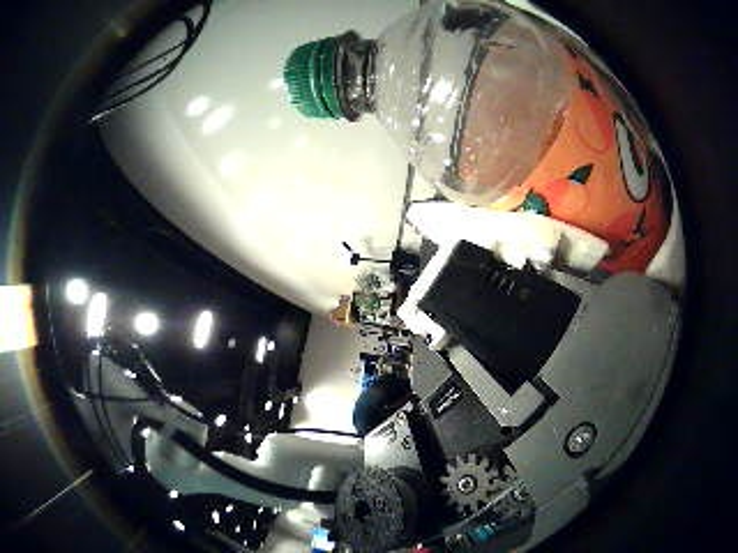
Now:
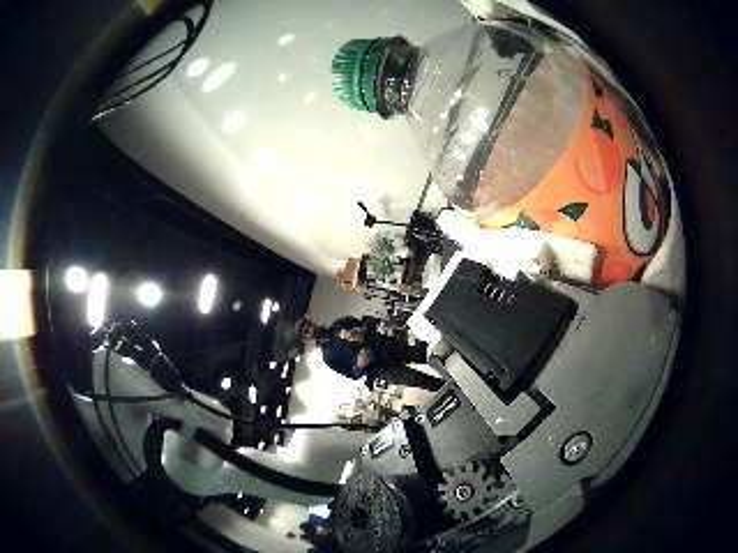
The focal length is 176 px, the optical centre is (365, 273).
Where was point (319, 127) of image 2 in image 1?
[303, 177]
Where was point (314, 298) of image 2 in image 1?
[310, 337]
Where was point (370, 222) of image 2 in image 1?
[355, 260]
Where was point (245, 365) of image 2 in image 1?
[240, 402]
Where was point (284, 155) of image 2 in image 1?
[275, 201]
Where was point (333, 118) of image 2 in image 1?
[314, 169]
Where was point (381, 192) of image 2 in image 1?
[363, 232]
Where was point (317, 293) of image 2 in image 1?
[312, 333]
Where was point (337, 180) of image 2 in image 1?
[323, 223]
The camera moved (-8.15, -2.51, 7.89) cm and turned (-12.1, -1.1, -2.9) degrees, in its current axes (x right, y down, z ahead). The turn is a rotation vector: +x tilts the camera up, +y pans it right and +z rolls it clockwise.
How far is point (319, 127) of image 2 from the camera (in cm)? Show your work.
Same point in image 1: (303, 177)
Lens distortion: too large to triangulate
Depth by eye: about 73.9 cm
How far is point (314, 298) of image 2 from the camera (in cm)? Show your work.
Same point in image 1: (310, 337)
Lens distortion: small
Corrected for the turn = (310, 337) rotated by (12.1, 1.1, 2.9) degrees = (314, 295)
Shift in y = 295 - 298 = -3 px, too small to triangulate
Depth by eye: about 607.9 cm
